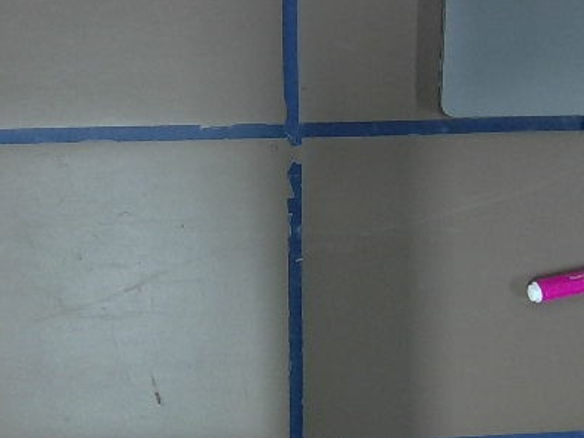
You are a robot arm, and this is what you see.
**Question:** Where along the depth axis is the point at 84,359, counting from the camera?
[A] 253 mm
[B] 483 mm
[C] 923 mm
**Answer:** [B] 483 mm

**Question:** From where this photo was taken, how far away is the point at 387,93?
[A] 2236 mm
[B] 210 mm
[C] 1017 mm
[D] 463 mm
**Answer:** [D] 463 mm

**Question:** How far are the point at 530,315 and the point at 387,93 from each other?
[A] 194 mm
[B] 287 mm
**Answer:** [A] 194 mm

**Question:** What is the depth value of the point at 530,315?
[A] 820 mm
[B] 504 mm
[C] 190 mm
[D] 309 mm
**Answer:** [B] 504 mm

**Question:** Can you tell how far the point at 71,103 is from the camera?
[A] 949 mm
[B] 448 mm
[C] 2014 mm
**Answer:** [B] 448 mm

**Question:** How far does the camera sit from the point at 164,100?
[A] 992 mm
[B] 452 mm
[C] 206 mm
**Answer:** [B] 452 mm

**Question:** The point at 186,140 — depth?
[A] 840 mm
[B] 458 mm
**Answer:** [B] 458 mm

**Question:** Give me the range from the camera to the point at 477,285.
[A] 496 mm
[B] 234 mm
[C] 1052 mm
**Answer:** [A] 496 mm

